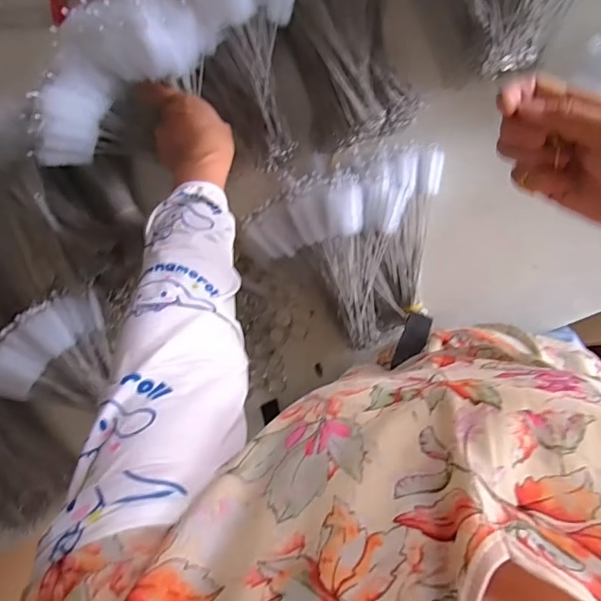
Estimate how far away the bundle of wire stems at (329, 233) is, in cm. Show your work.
Edges: (238, 238), (424, 238)
Actual size ≈ 21.5 cm
Size in the image = 424 − 238 = 186 px
Focal length ≈ 460 px
Distance from the camera = focal length × actual size ÷ size in the image = 460 × 21.5 ÷ 186 = 53.2 cm
